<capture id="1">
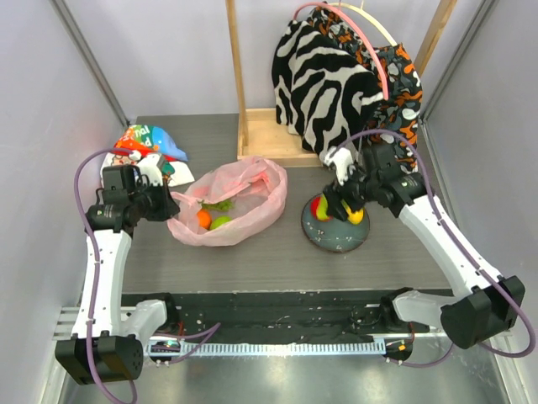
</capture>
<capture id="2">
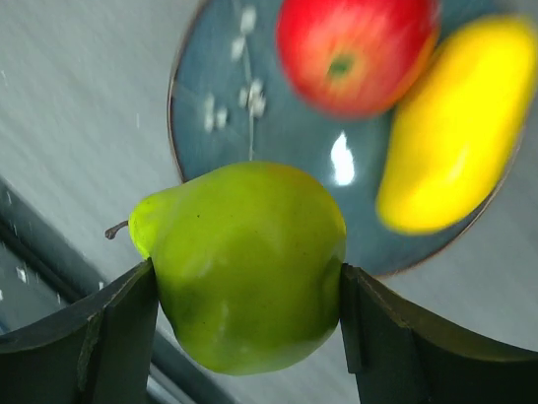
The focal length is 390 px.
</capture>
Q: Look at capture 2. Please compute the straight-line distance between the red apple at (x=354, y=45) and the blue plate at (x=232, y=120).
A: About 4 inches
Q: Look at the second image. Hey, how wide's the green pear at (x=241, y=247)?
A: About 3 inches
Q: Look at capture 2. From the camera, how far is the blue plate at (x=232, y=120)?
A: About 10 inches
